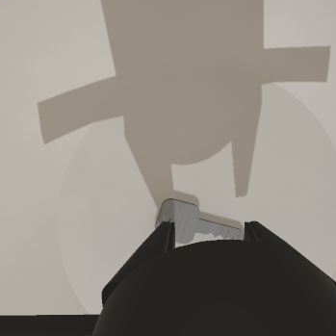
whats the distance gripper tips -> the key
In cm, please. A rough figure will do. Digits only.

1

